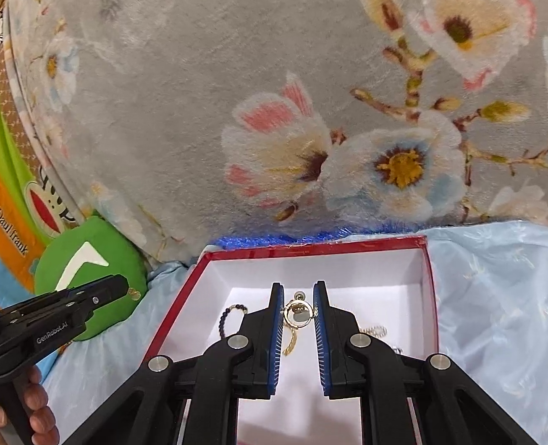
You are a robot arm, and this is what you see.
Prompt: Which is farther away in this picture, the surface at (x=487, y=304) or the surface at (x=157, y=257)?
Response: the surface at (x=157, y=257)

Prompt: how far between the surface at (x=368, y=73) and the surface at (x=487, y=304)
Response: approximately 30.5 cm

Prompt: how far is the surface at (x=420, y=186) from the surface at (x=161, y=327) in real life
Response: approximately 40.8 cm

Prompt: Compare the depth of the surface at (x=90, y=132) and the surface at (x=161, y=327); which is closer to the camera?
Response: the surface at (x=161, y=327)

